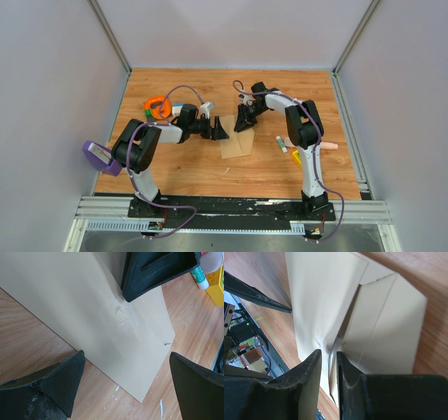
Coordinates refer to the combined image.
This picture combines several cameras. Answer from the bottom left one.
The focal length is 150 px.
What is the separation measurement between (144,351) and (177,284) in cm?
15.0

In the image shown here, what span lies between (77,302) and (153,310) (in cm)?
11.7

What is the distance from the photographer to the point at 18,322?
0.13m

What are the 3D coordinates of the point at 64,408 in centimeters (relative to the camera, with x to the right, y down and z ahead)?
(-3.2, 5.0, 10.7)

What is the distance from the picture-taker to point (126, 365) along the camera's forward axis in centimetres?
19.1

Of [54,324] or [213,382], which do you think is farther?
[54,324]

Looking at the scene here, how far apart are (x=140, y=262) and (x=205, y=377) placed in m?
0.12

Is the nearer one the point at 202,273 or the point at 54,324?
the point at 54,324

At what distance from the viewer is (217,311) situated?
392 millimetres

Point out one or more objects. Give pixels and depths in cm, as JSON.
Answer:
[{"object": "worktop", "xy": [12, 339], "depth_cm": 12.5}]

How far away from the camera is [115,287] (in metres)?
0.18

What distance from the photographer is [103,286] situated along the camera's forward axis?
0.17 meters

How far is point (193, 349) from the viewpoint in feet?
1.00

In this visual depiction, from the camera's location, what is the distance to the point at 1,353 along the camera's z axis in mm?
121

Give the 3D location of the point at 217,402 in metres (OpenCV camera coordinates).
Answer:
(0.050, 0.032, 0.066)

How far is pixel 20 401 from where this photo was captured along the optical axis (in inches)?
2.54

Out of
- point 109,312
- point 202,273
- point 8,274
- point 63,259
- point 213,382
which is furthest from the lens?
point 202,273

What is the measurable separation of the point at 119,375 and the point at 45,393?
0.369 feet
